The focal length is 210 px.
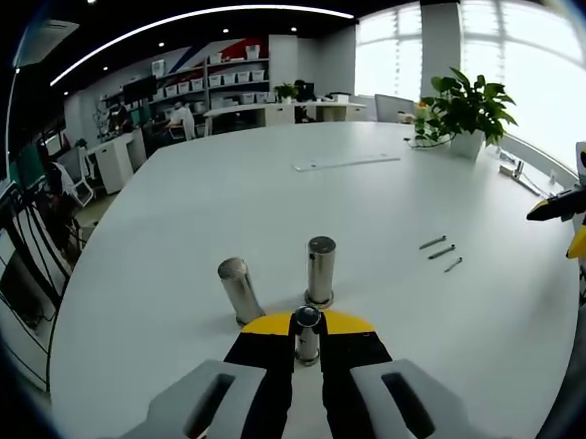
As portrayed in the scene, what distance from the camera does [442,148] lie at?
2.210ft

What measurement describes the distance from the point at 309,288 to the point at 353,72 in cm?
446.3

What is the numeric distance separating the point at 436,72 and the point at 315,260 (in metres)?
3.029

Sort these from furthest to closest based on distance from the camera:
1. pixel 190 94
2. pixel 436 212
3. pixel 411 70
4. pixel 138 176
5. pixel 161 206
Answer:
pixel 190 94, pixel 411 70, pixel 138 176, pixel 161 206, pixel 436 212

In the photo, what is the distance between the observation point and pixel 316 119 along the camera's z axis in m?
3.611

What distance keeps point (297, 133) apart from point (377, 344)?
0.782 metres

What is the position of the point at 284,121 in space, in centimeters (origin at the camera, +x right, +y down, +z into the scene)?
(-12.3, -129.7, 259.2)

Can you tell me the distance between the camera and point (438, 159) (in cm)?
53.8

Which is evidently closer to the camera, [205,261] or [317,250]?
[317,250]

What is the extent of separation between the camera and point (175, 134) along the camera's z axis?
3344 mm

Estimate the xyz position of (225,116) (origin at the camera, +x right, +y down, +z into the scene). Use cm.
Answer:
(-126.7, -189.9, 344.7)

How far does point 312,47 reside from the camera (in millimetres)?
3984

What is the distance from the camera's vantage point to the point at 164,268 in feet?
0.693

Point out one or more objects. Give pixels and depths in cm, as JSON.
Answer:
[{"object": "potted plant", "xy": [466, 111], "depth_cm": 49.4}]

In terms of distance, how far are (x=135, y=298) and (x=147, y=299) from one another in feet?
0.061

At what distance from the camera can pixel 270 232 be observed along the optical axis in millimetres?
263

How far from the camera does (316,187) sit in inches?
14.22

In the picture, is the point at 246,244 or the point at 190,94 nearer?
the point at 246,244
